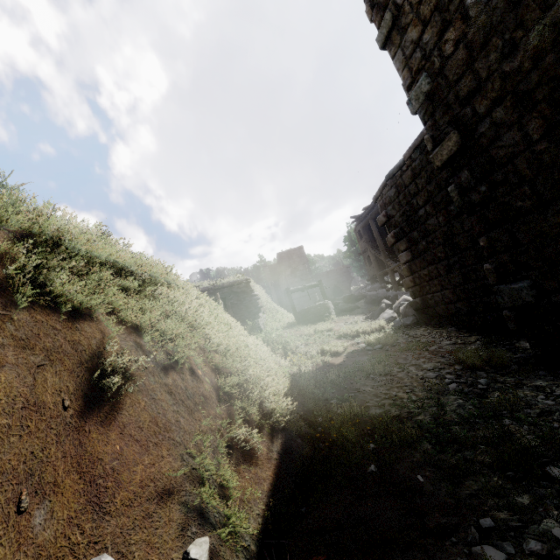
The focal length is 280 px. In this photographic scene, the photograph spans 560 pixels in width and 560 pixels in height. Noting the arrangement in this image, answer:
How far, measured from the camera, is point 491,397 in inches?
157

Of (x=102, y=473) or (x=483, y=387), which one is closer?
(x=102, y=473)

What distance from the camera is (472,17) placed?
13.7ft

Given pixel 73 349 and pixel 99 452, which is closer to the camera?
pixel 99 452

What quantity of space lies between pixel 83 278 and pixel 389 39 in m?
7.30

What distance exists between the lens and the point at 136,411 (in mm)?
2016

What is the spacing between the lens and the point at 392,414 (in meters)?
3.73

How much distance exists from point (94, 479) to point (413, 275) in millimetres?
9996

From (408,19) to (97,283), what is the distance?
6975 mm

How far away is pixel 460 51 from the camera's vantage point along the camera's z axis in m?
4.50

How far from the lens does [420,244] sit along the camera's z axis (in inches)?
349

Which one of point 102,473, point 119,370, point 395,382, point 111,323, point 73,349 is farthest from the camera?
point 395,382

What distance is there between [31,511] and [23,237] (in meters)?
1.75

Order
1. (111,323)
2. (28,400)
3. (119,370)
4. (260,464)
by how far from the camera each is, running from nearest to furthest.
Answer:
(28,400), (119,370), (111,323), (260,464)

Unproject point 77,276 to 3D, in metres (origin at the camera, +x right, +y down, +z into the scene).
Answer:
(-1.63, -0.03, 2.25)

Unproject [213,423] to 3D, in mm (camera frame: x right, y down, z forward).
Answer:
(-600, 1308, 2545)

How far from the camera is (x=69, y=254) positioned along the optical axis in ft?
7.21

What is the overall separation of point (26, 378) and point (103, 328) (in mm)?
729

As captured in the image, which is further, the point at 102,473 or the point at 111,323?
the point at 111,323

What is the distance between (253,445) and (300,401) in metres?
1.61

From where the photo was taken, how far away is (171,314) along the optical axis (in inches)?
124

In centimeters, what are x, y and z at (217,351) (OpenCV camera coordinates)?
(-82, 93, 367)

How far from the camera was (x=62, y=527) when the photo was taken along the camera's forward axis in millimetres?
1364
